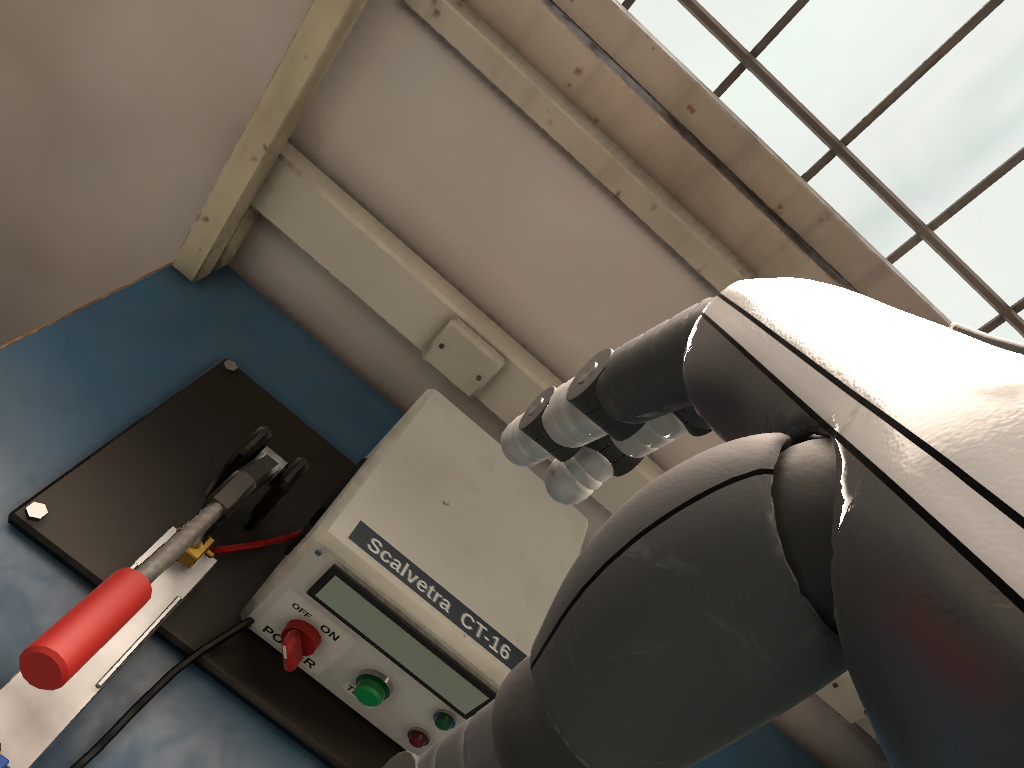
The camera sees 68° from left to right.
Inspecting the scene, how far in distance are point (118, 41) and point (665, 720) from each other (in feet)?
2.94

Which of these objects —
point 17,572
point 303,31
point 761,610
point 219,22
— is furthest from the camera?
point 219,22

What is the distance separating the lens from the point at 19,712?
440 millimetres

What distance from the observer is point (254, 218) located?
2.672ft

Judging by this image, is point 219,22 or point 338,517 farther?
point 219,22

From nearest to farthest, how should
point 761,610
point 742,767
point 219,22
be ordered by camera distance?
point 761,610, point 219,22, point 742,767

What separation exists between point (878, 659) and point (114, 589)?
1.332ft

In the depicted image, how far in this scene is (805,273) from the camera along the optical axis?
2.360 ft

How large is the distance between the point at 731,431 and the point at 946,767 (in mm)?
56

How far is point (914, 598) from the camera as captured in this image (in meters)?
0.06

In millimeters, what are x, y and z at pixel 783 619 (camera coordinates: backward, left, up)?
(-79, -28, -24)

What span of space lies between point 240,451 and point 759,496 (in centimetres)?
57.1

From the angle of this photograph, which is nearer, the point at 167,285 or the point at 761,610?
the point at 761,610

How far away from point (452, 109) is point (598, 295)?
22.7cm

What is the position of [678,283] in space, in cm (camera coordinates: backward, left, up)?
(-73.2, -16.1, 9.7)

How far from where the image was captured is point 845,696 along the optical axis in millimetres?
840

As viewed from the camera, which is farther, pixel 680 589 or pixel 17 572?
pixel 17 572

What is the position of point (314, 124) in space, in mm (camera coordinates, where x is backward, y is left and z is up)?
(-758, 198, 260)

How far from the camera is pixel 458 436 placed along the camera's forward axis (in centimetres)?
67.2

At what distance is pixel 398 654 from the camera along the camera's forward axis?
0.54 meters

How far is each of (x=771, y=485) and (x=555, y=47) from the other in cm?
68.3

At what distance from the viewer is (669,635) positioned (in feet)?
0.27

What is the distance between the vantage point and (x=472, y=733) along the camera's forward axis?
10.8 cm
